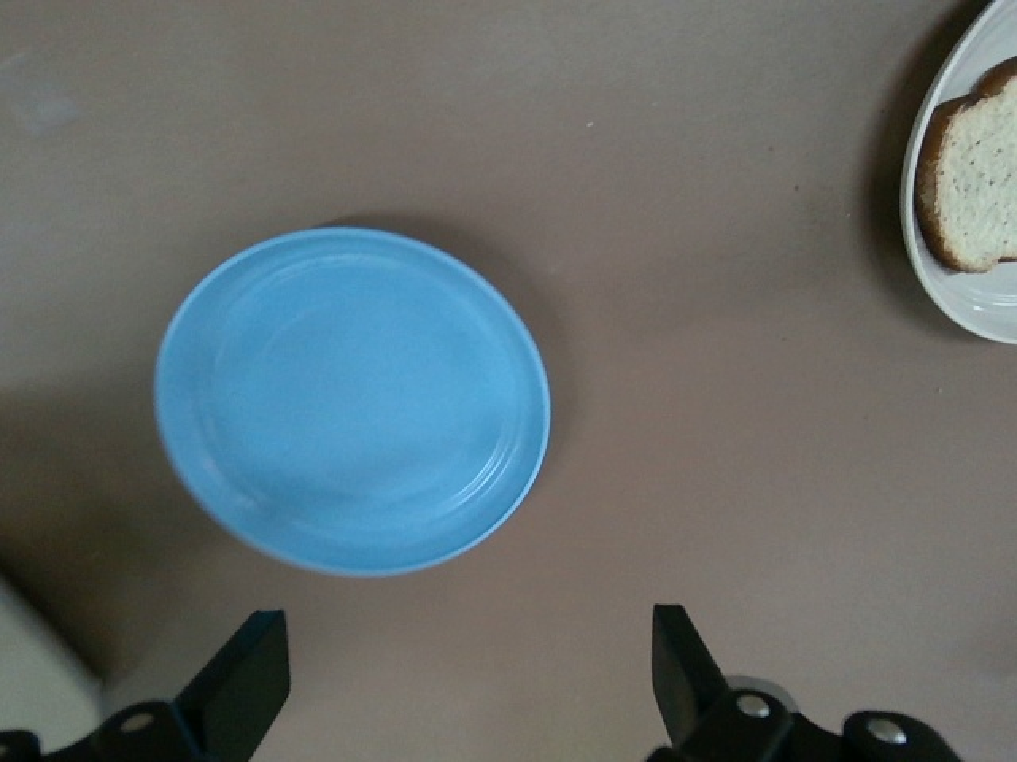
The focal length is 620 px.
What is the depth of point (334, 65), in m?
0.274
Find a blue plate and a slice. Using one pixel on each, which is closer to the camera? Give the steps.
Blue plate: at (351, 397), depth ≈ 33.0 cm
Slice: at (973, 184), depth ≈ 29.9 cm
Depths: 29.9 < 33.0
Closer to the camera: slice
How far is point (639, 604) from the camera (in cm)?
41.5
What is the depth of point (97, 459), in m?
0.342
